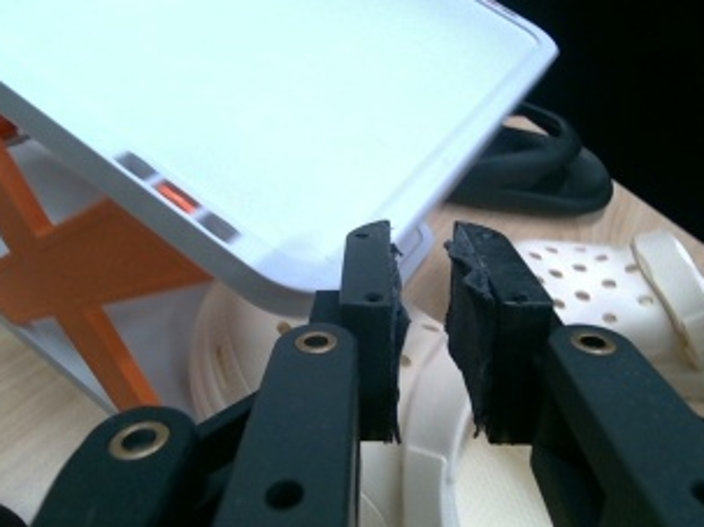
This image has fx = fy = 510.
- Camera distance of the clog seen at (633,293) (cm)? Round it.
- That's 31 cm.
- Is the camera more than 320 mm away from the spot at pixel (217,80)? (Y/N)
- N
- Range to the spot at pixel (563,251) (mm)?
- The depth is 339 mm.
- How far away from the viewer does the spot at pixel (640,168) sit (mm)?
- 759 mm or so.
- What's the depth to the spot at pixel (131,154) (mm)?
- Around 129 mm.
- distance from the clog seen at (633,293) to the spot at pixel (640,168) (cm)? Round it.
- Roughly 55 cm.
